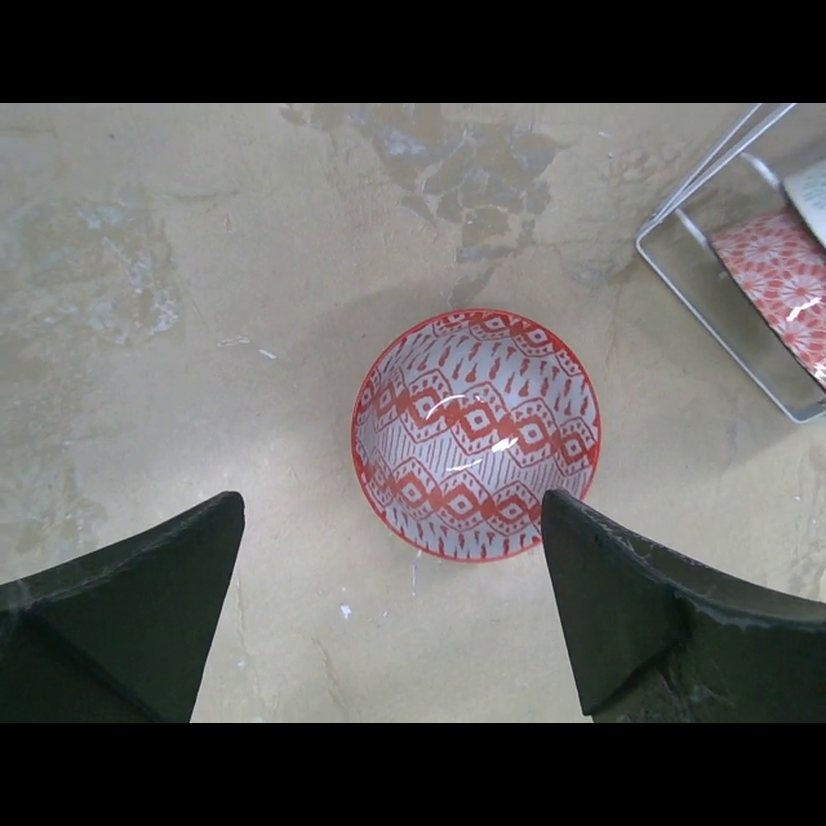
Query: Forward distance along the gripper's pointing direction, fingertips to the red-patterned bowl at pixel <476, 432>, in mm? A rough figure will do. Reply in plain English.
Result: Roughly 102 mm ahead of the tips.
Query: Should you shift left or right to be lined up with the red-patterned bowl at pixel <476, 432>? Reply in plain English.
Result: Pretty sure it's right.
